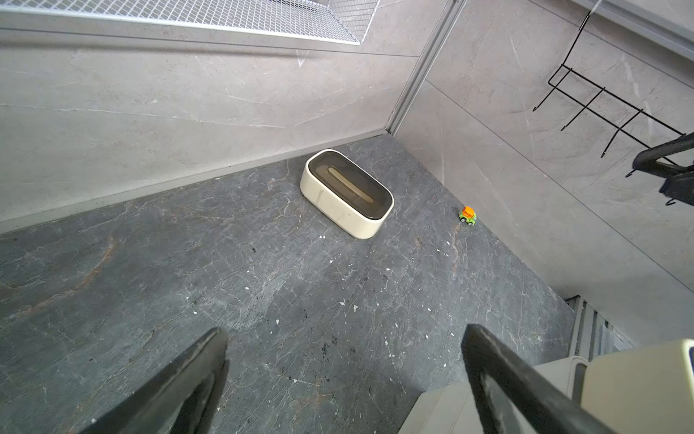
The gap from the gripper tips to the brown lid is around 449 mm.
